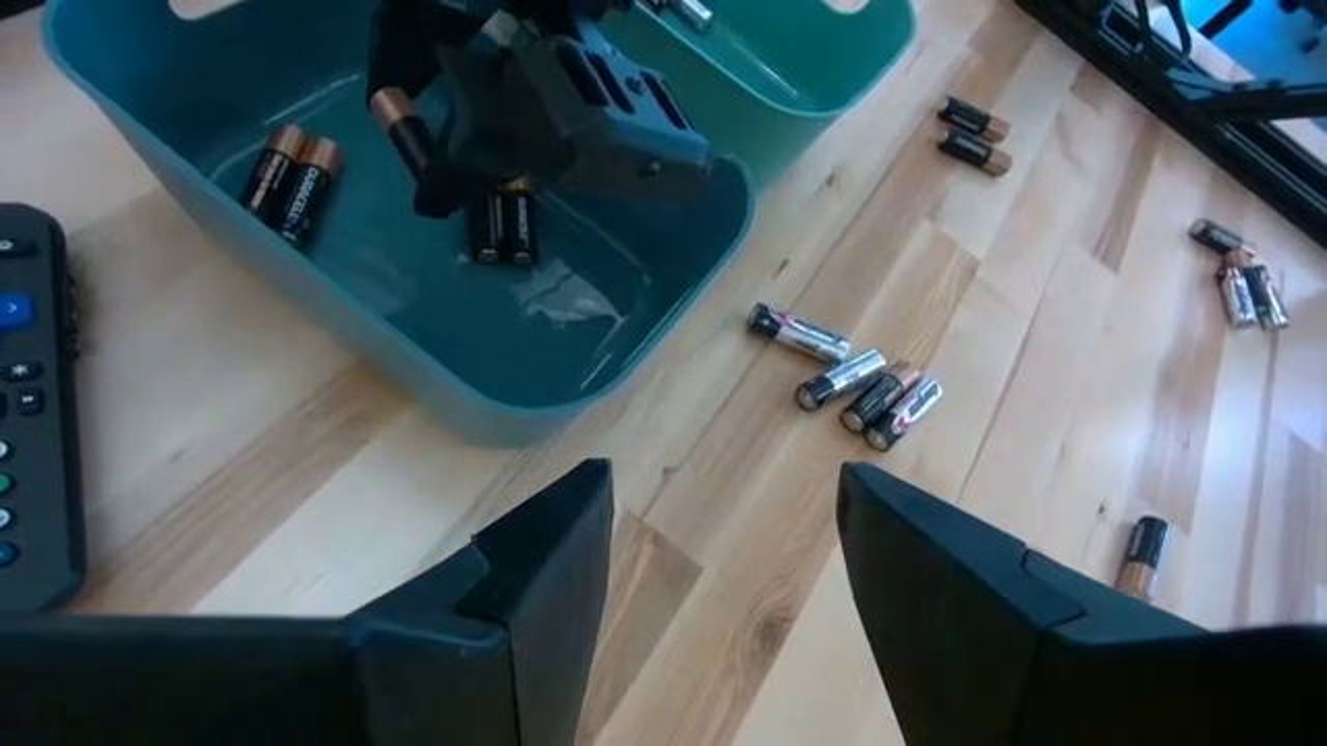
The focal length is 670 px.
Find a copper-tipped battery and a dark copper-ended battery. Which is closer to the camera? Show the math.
Copper-tipped battery: at (961, 115), depth ≈ 44.5 cm
Dark copper-ended battery: at (320, 158), depth ≈ 27.1 cm
Compare the depths: 27.1 < 44.5
Closer: dark copper-ended battery
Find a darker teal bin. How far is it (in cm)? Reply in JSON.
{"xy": [509, 342], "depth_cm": 27.7}
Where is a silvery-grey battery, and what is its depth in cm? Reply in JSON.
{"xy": [859, 371], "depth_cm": 32.0}
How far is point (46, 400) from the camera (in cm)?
20.2
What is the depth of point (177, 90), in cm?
23.9
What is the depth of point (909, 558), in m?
0.081
